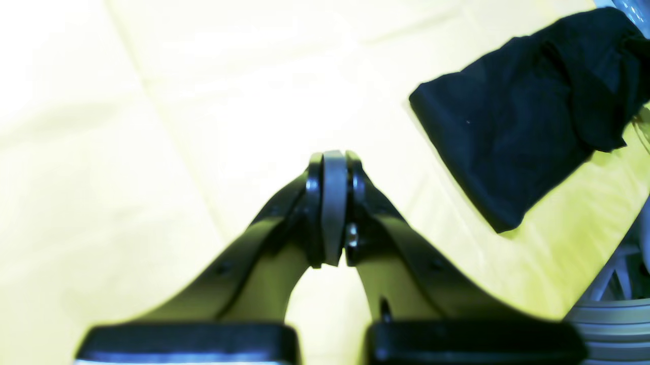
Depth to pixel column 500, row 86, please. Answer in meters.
0.362 meters
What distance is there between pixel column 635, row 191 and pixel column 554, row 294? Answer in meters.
0.252 meters
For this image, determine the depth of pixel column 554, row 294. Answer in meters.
0.301 meters
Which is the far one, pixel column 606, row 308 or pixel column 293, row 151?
Pixel column 606, row 308
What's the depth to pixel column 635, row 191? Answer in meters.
0.399 meters
